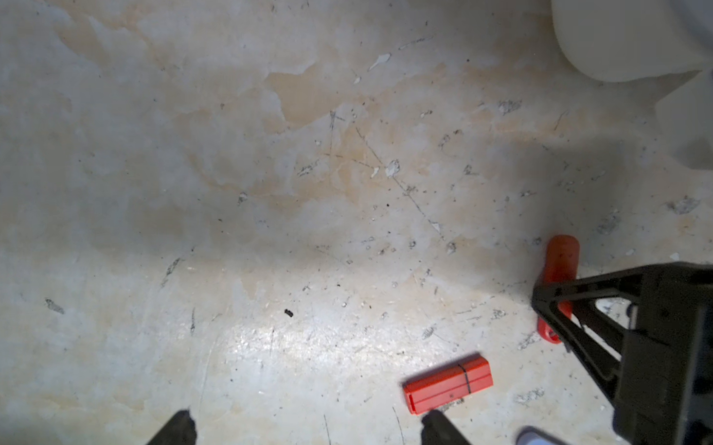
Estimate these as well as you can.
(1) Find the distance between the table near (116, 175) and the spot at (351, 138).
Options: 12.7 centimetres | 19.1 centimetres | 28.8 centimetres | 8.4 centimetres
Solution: 12.7 centimetres
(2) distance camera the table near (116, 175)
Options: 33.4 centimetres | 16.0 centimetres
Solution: 16.0 centimetres
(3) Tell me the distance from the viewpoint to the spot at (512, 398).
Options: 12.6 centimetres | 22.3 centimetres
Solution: 22.3 centimetres
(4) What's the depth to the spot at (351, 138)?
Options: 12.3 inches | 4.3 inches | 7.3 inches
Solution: 7.3 inches
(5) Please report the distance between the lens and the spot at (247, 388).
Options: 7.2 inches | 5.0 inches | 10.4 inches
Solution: 7.2 inches
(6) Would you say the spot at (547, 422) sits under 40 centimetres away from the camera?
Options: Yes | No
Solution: Yes
